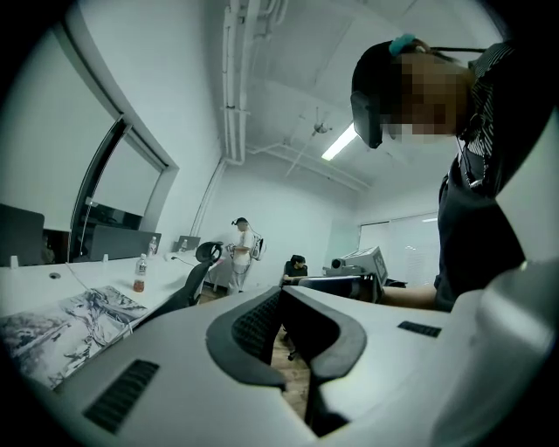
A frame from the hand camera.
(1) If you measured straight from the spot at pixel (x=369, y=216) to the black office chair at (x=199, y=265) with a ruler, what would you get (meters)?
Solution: 3.67 m.
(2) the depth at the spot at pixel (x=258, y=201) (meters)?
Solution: 2.82 m.
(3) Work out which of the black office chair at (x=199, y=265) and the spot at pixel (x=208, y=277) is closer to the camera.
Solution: The black office chair at (x=199, y=265).
